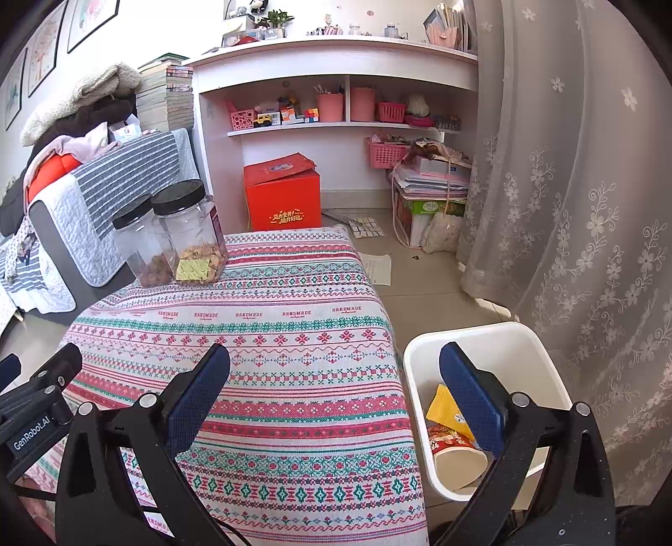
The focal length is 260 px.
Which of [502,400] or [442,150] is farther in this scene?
[442,150]

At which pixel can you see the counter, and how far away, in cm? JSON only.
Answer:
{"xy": [294, 336], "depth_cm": 32.8}

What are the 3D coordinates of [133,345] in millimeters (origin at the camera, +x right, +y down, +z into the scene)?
(-312, 109, 297)

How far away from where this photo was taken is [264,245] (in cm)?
49.0

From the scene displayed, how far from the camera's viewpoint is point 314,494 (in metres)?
0.174

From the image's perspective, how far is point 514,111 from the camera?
0.397m

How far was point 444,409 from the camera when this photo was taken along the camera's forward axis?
337mm

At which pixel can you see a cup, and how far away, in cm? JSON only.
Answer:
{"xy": [456, 458], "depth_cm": 26.6}

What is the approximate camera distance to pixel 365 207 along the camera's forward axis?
1.270 metres

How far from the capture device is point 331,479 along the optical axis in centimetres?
18.7

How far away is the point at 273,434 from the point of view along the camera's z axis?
8.82 inches

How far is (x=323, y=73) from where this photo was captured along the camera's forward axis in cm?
57.5

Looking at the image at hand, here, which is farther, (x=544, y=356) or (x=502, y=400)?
(x=544, y=356)

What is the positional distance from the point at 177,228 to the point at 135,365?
0.706ft

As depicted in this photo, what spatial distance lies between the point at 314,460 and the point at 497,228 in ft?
2.077

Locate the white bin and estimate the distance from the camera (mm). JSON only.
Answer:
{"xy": [525, 336], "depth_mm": 311}

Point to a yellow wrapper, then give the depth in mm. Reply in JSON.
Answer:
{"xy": [445, 410], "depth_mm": 337}

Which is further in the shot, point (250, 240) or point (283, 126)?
point (283, 126)

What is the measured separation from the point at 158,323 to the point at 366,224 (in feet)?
3.074

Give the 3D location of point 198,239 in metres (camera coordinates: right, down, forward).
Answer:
(-0.218, -0.055, 0.364)

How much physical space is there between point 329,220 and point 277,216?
337 mm
